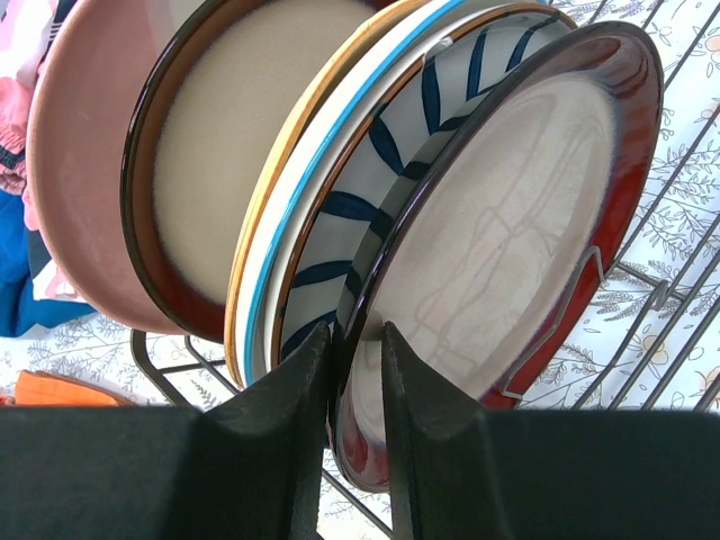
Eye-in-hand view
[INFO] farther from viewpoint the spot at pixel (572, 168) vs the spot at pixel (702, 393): the spot at pixel (702, 393)
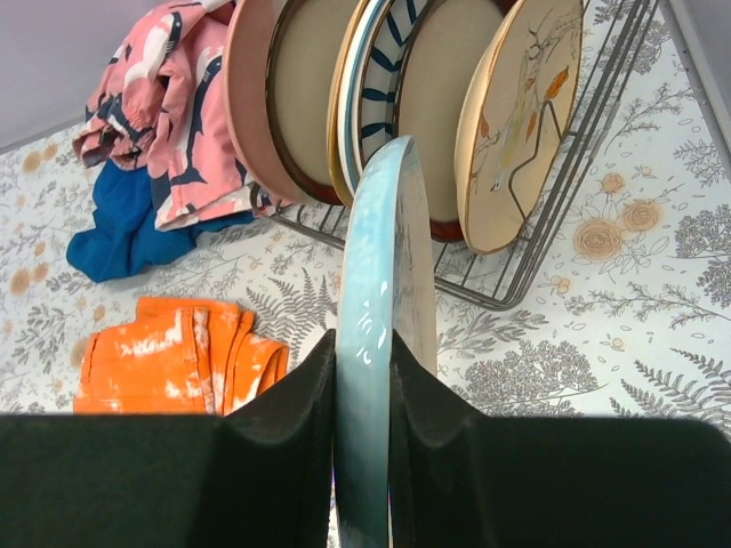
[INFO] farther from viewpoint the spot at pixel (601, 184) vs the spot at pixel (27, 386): the spot at pixel (27, 386)
